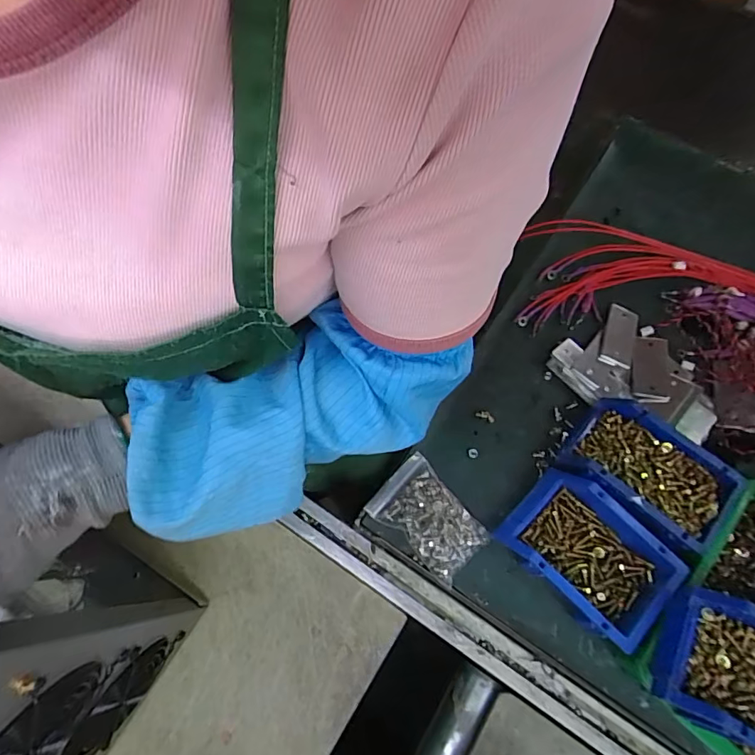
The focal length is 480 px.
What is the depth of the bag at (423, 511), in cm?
54.7
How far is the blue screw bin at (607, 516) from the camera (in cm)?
51.7
